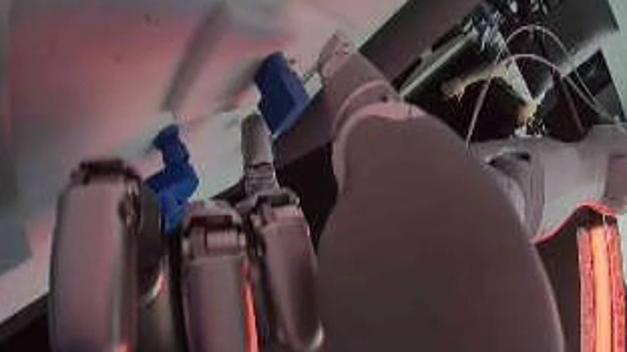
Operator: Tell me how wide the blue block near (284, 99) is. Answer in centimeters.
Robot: Approx. 2.2 cm.
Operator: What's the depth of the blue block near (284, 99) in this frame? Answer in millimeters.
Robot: Approx. 121 mm.
